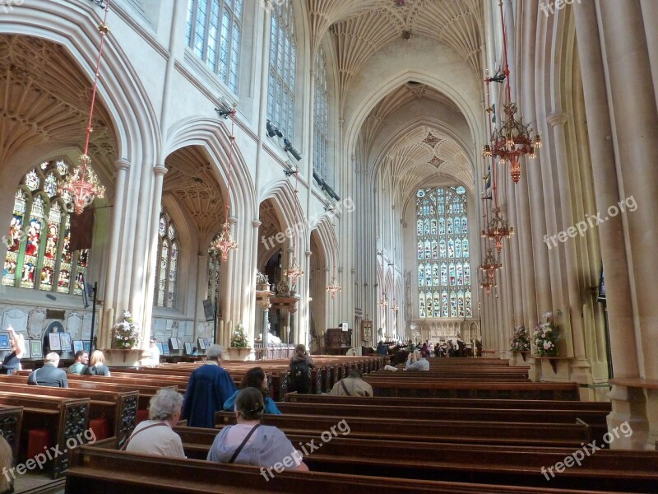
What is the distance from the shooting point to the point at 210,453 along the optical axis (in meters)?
2.23

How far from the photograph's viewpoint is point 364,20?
23.1 m

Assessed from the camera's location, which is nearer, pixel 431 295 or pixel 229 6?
pixel 229 6

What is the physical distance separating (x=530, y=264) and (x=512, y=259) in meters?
2.78

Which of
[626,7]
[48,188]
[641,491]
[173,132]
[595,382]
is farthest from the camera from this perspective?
[48,188]

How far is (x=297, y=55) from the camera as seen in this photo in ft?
64.1

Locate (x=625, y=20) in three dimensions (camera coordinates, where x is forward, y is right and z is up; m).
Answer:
(4.27, 2.75, 2.09)

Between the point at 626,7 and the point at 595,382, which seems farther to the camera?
the point at 595,382

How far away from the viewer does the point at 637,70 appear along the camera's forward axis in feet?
13.6

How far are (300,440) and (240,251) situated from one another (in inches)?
457

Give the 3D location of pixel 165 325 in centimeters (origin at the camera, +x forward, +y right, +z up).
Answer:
(1777, -628, -302)

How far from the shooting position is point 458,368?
1046cm

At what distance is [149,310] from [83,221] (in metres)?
4.03

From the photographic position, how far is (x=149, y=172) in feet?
33.2

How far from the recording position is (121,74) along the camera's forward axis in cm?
956

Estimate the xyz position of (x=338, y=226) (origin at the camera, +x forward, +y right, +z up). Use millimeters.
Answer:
(23172, 475, 1053)

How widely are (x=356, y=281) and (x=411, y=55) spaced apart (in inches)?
497

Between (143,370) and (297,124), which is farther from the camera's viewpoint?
(297,124)

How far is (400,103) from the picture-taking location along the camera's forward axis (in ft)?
96.3

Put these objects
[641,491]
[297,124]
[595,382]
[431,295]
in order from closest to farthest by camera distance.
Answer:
[641,491] < [595,382] < [297,124] < [431,295]

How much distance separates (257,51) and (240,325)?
8.88 metres

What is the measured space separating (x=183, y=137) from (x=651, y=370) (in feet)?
35.2

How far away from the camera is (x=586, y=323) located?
698cm
